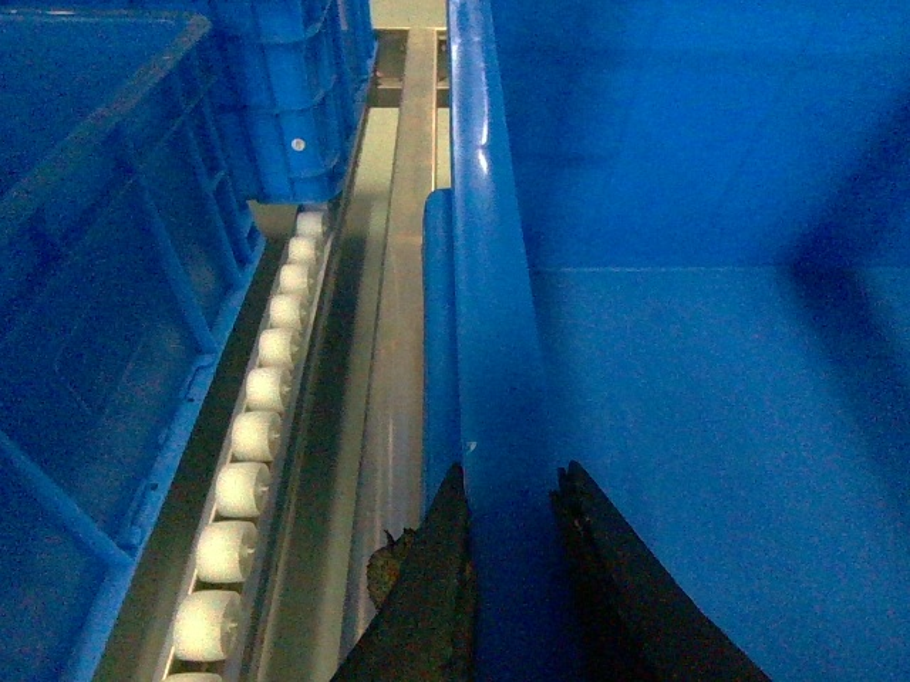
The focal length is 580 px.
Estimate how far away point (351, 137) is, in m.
0.558
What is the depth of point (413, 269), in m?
0.404
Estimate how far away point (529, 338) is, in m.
0.110
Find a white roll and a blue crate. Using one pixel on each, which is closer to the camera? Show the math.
White roll: pixel (242, 486), depth ~ 31.1 cm
Blue crate: pixel (131, 240), depth ~ 27.1 cm
Depths: 27.1 < 31.1
Answer: blue crate
